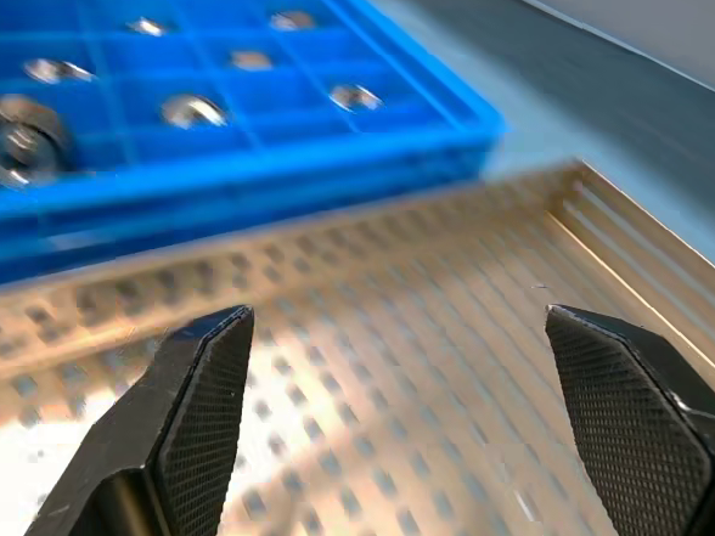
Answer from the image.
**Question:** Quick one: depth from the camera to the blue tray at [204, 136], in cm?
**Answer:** Somewhere near 23.4cm.

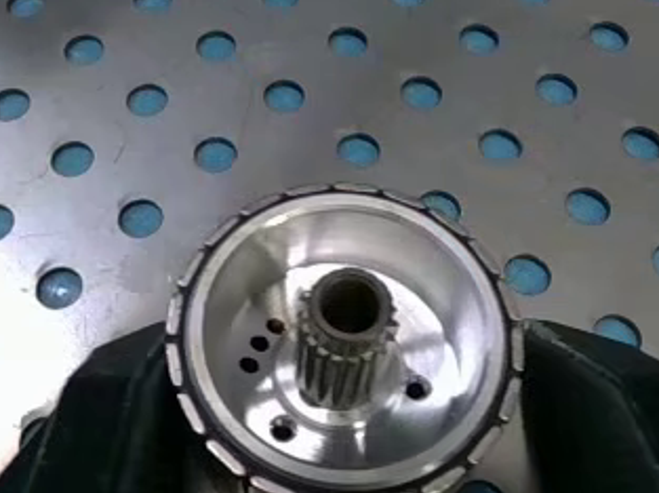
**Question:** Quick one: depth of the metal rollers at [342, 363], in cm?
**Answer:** Somewhere near 8.4cm.

